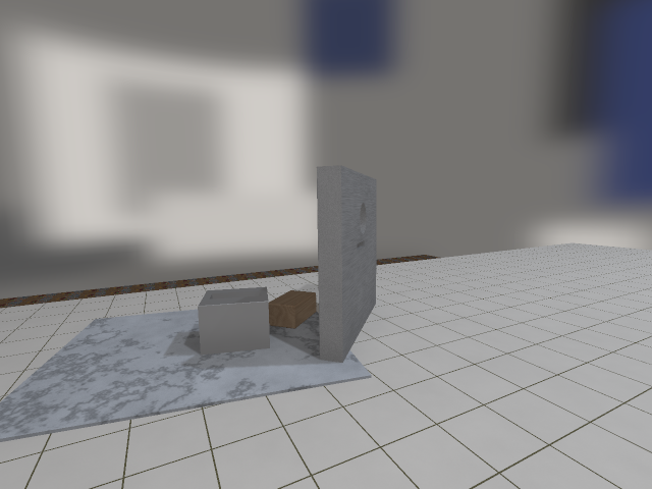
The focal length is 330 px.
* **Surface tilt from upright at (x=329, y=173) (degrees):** 0
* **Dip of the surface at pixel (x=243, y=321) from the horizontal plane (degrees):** 90
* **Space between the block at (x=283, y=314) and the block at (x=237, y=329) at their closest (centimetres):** 0.4
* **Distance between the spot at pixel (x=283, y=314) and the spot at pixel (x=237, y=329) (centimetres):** 7.8
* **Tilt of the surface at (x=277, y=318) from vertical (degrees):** 0
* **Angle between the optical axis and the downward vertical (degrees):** 83
